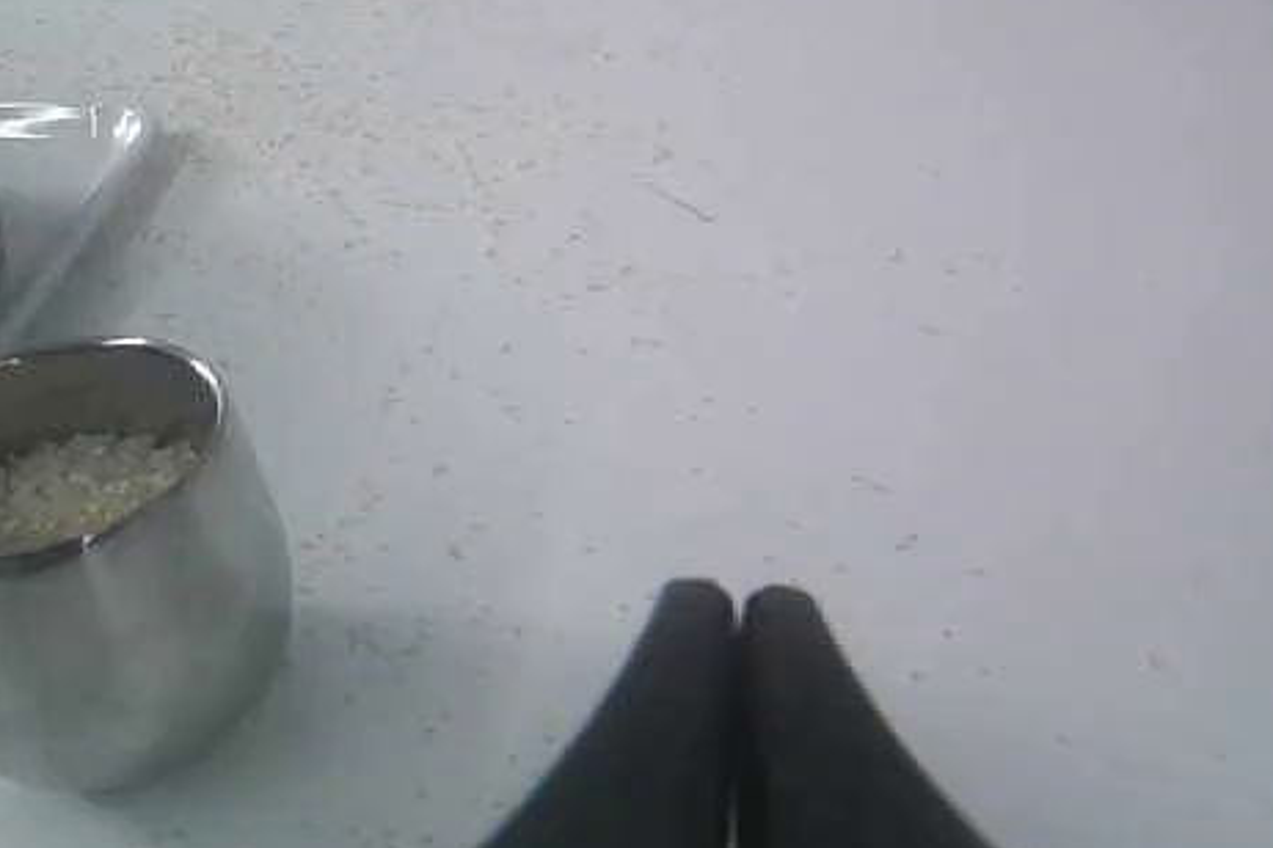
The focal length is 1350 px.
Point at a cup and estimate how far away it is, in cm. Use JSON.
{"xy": [89, 565], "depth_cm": 26.4}
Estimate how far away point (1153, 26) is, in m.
0.650
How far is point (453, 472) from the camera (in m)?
0.392
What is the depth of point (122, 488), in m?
0.299
